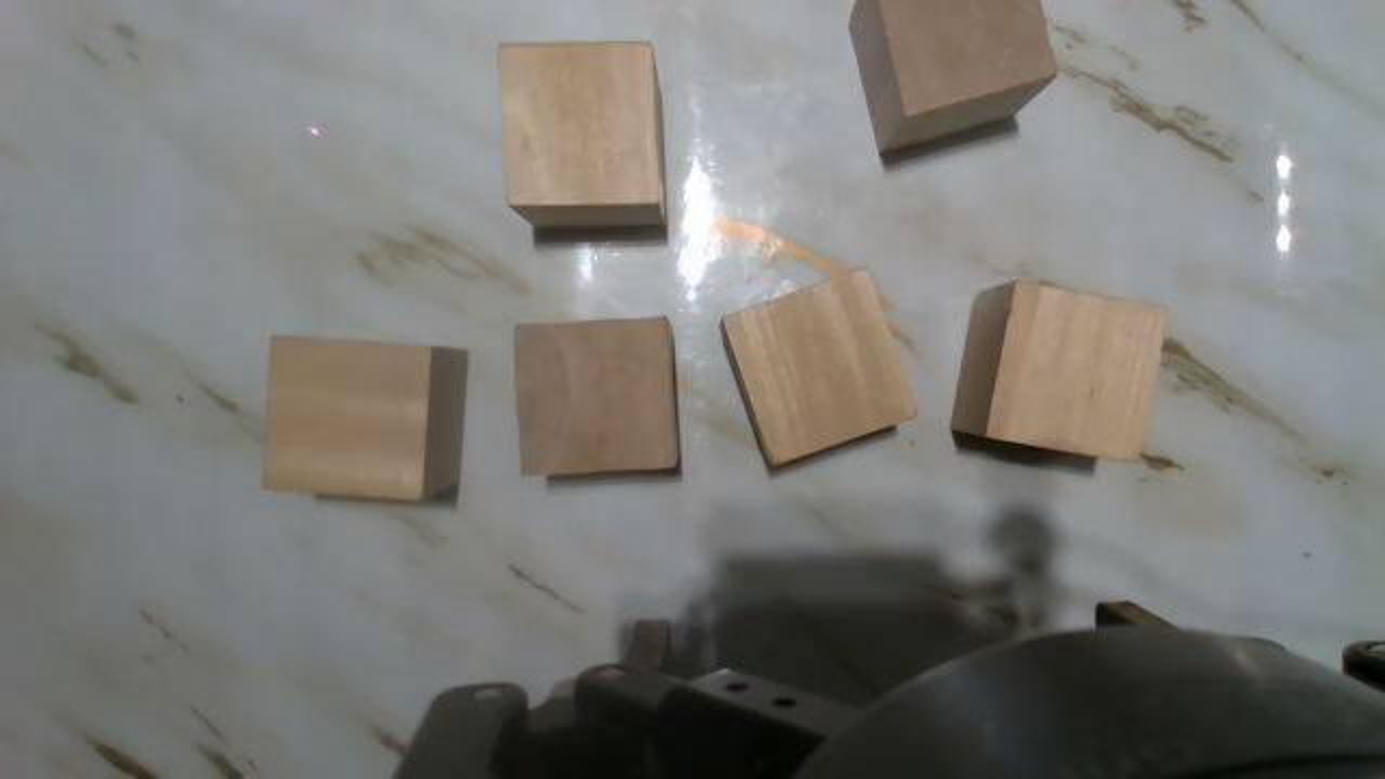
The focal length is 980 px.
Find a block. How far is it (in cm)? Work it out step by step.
Position in the image: (1061, 358)
Endpoints: (1045, 446), (1073, 293)
Span in pixels = √((1073 − 1045)² + (446 − 293)²) = 156 px
Physical span ≈ 5.8 cm
Distance = focal length × physical span / span in pixels = 980 × 5.8 / 156 = 36.4 cm
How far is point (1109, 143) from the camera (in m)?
0.425
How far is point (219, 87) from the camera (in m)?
0.425
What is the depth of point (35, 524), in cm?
42.9
